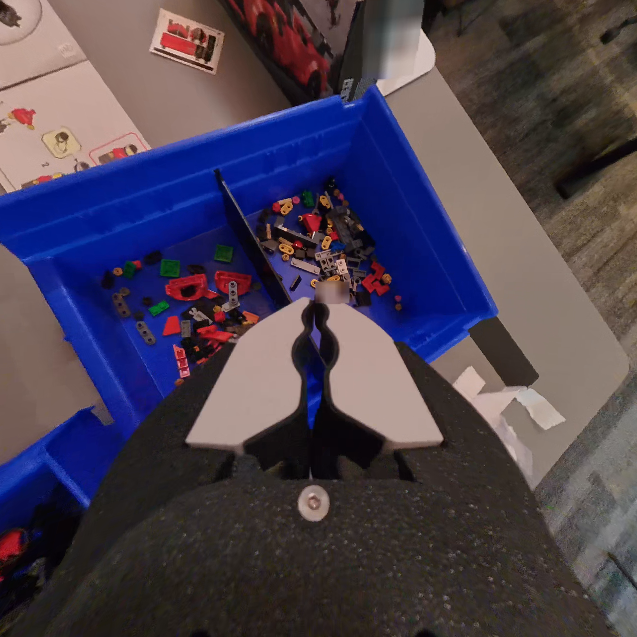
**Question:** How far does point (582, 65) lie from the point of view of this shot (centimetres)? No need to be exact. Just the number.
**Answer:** 142

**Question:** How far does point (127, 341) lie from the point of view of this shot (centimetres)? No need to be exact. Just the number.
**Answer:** 24

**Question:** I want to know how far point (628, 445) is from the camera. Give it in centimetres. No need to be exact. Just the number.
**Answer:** 124

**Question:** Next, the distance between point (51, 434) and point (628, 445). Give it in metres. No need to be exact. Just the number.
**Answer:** 1.99

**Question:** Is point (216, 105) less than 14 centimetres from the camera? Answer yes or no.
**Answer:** no

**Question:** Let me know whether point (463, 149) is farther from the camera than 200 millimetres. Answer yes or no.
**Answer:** yes

